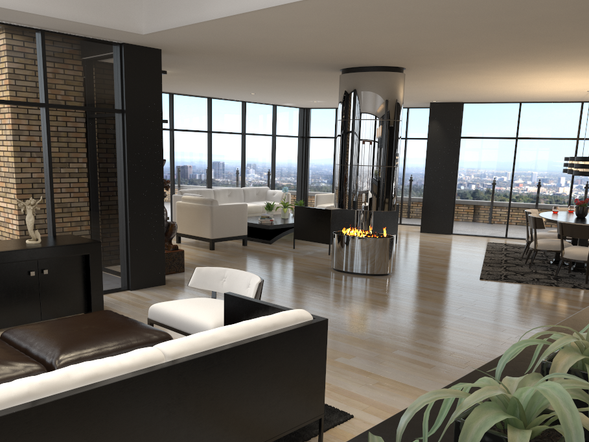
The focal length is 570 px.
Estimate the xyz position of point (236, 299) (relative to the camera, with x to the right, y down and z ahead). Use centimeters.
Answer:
(-36, 48, 350)

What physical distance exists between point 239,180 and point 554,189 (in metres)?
6.63

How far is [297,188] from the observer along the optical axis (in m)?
14.7

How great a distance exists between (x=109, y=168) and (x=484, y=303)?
177 inches

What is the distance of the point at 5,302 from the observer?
496 cm

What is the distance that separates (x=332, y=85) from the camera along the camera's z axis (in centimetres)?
969

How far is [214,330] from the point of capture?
8.63 feet

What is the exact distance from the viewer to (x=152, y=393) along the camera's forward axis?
2.25m

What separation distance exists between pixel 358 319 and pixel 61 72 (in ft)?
12.8

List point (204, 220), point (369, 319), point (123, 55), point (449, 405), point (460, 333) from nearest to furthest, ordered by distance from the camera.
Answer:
point (449, 405) < point (460, 333) < point (369, 319) < point (123, 55) < point (204, 220)

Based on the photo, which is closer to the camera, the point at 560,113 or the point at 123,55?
the point at 123,55

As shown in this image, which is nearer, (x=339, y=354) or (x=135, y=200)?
(x=339, y=354)

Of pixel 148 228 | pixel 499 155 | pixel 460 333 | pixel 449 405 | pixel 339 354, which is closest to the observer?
pixel 449 405

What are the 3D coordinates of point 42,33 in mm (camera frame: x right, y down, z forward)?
(-2448, -1812, 5689)

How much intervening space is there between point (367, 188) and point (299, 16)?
3.19 metres

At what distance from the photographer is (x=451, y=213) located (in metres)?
12.3

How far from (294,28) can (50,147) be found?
269 cm

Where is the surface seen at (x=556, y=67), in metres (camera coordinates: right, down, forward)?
(3.21, -1.87, 7.30)

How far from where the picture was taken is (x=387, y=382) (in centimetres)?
412

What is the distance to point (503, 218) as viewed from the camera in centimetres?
1208

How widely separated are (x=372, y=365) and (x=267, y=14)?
118 inches

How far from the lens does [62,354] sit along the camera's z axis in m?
3.20

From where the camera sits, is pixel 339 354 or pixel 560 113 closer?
pixel 339 354
